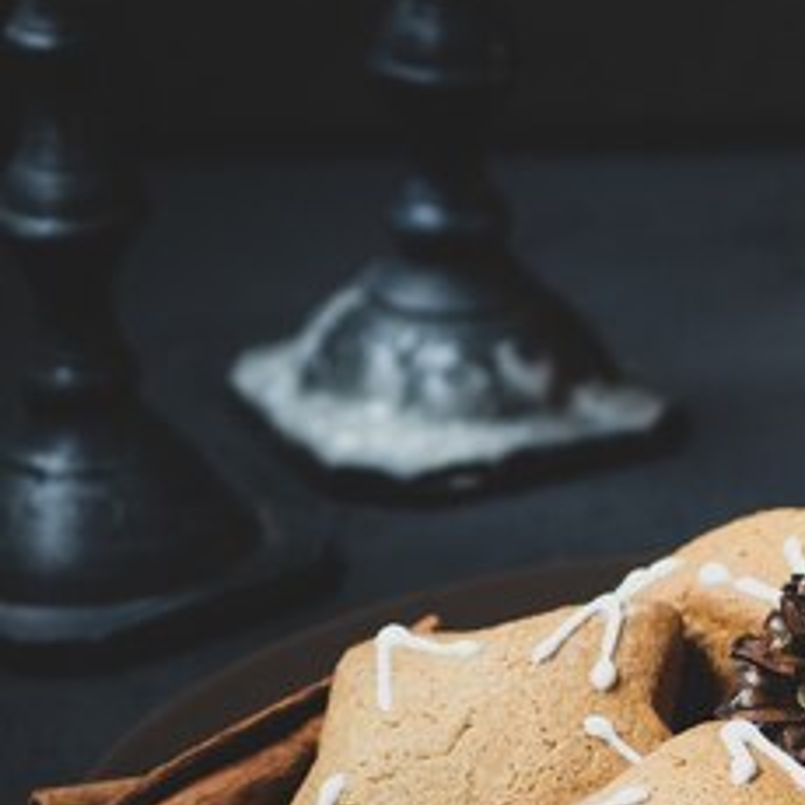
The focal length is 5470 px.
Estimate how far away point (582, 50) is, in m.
1.312
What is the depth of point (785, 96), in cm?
131.2
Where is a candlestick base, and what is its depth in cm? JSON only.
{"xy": [446, 383], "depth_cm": 112.5}
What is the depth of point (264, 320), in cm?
121.1
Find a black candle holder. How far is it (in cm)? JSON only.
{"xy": [446, 36], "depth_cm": 111.6}
